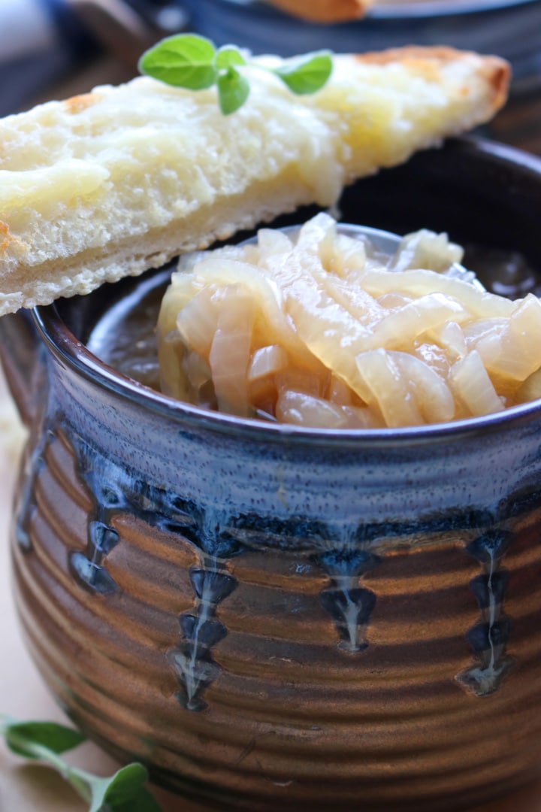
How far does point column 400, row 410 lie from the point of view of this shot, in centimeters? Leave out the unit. 25.3
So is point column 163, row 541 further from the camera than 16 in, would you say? No
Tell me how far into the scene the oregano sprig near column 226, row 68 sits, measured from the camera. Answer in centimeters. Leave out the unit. 30.3
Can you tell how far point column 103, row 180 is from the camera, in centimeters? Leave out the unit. 27.4
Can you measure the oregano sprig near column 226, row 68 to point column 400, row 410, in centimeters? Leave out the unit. 9.0
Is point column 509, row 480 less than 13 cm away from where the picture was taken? No
